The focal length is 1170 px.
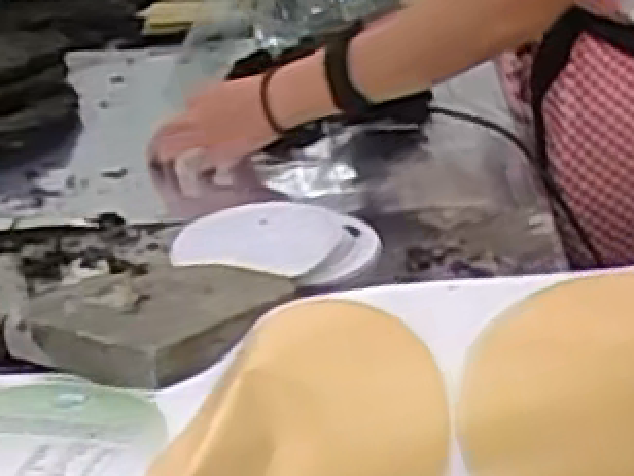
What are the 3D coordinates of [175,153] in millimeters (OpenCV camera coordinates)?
(-130, -78, 1073)

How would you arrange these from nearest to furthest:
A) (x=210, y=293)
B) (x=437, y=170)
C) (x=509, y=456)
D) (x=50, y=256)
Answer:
(x=509, y=456) < (x=210, y=293) < (x=50, y=256) < (x=437, y=170)

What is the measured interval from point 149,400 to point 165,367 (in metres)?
0.021

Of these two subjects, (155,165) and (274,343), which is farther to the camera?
(155,165)

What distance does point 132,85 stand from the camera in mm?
1322

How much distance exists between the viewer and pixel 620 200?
103.9cm

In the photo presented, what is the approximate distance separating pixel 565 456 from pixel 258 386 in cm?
15.6

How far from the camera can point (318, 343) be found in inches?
24.62

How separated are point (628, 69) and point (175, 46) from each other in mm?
575

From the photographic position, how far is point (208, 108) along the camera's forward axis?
105.4 centimetres

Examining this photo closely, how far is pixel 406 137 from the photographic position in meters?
1.047

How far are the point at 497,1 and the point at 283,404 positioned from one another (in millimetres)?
408

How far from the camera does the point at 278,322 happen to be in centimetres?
62.3

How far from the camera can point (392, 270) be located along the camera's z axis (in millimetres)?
873

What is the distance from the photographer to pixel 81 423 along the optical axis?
653 millimetres

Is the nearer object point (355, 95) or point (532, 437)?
point (532, 437)

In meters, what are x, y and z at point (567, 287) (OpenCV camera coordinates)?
(0.123, 0.024, 0.581)

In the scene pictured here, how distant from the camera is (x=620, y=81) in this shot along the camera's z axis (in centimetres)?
102.0

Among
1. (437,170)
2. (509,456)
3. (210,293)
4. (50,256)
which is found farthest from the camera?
(437,170)

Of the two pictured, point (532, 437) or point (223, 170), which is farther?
point (223, 170)

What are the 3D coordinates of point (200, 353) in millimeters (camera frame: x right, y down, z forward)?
(-70, 69, 702)

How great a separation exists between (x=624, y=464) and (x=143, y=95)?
827 millimetres

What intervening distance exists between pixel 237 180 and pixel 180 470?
0.522 meters
